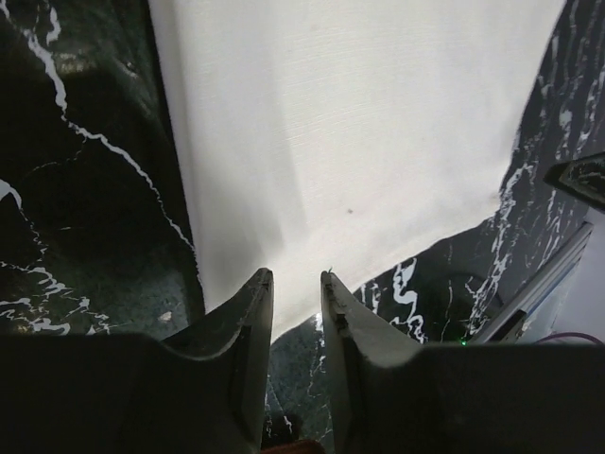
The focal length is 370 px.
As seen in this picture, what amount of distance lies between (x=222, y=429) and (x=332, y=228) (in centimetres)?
13.0

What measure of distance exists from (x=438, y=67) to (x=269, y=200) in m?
0.111

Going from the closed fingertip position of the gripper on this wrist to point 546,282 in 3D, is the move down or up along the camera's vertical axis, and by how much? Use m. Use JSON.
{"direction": "down", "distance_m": 0.058}

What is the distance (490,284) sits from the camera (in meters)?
0.389

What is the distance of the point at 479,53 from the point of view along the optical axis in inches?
7.89

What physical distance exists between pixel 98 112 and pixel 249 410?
0.091 m

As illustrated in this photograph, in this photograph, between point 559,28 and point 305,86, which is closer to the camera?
point 305,86

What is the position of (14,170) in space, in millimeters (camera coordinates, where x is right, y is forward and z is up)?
(-79, 99, 16)

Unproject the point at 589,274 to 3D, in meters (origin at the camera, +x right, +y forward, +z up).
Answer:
(0.503, 0.642, -0.078)

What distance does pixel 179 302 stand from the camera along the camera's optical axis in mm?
151

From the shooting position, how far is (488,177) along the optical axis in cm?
27.2

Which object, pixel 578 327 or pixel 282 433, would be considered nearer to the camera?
pixel 282 433

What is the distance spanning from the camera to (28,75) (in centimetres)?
9.3

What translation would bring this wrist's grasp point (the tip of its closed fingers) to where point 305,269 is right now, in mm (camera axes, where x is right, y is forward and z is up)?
(3, 38, 0)

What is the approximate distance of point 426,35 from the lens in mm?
170

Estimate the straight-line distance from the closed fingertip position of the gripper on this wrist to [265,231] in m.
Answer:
0.028

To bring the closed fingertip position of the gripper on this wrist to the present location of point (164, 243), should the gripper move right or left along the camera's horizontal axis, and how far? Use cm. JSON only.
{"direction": "left", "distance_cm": 4.9}

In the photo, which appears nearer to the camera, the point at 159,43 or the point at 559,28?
the point at 159,43

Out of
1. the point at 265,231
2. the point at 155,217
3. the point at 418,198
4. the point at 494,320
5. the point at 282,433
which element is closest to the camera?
the point at 155,217

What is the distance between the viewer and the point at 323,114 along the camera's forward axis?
0.503 ft

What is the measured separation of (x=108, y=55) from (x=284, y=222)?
0.091m

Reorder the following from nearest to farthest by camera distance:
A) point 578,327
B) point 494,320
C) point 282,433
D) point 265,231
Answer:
1. point 265,231
2. point 282,433
3. point 494,320
4. point 578,327

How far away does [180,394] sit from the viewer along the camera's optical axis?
0.049 meters

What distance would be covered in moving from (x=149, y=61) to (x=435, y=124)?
0.496 ft

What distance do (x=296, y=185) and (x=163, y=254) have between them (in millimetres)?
62

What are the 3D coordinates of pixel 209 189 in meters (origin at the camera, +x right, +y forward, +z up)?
(-0.035, 0.137, 0.015)

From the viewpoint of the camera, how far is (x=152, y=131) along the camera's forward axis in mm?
117
